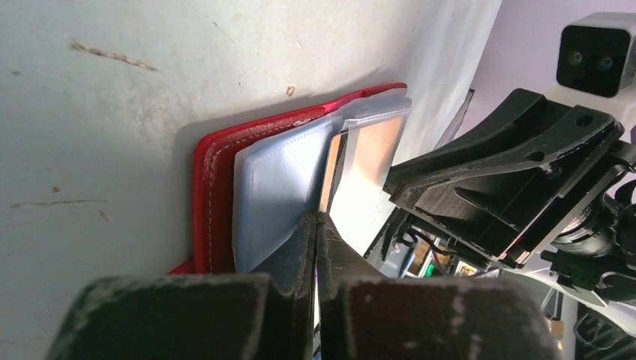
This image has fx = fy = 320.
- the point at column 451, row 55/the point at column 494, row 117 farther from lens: point at column 451, row 55
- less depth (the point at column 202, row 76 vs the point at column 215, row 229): point at column 202, row 76
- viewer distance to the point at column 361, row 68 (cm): 15
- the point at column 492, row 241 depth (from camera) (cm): 20
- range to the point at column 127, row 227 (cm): 7
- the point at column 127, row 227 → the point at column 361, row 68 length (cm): 12
